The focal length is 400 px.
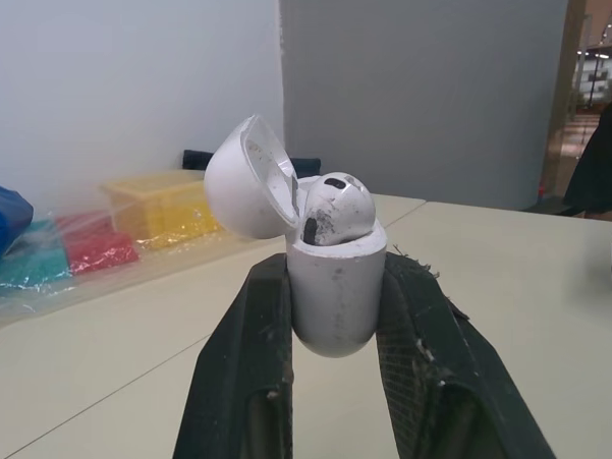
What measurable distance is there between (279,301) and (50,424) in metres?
0.23

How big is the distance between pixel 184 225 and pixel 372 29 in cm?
56.6

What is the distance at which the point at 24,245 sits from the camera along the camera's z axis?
444 mm

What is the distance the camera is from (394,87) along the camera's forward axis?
81.3cm

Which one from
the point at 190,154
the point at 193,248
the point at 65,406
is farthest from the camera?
the point at 190,154

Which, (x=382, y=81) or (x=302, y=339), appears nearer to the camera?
(x=302, y=339)

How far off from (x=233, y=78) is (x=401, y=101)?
0.35 metres

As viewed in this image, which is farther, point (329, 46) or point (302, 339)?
point (329, 46)

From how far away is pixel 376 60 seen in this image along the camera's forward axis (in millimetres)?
814

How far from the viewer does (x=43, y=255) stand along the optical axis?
0.43 m

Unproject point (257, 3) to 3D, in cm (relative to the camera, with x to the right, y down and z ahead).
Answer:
(-10.2, -47.7, 84.0)

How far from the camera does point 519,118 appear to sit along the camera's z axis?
0.81m

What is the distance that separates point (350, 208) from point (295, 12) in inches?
36.64

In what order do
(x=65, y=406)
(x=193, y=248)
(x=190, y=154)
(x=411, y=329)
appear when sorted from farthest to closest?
(x=190, y=154)
(x=193, y=248)
(x=65, y=406)
(x=411, y=329)

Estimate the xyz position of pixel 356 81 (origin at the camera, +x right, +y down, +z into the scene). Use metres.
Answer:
(0.109, -0.310, 0.842)

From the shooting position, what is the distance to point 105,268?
442 millimetres

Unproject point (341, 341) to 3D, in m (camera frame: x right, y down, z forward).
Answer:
(0.007, 0.022, 0.080)

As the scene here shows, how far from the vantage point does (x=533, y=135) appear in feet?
2.66

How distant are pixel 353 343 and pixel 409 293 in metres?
0.02

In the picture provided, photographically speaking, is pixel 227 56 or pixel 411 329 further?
pixel 227 56

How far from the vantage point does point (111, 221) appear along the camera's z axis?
47.3cm

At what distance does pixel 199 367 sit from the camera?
0.209 ft

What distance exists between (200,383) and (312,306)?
26 mm
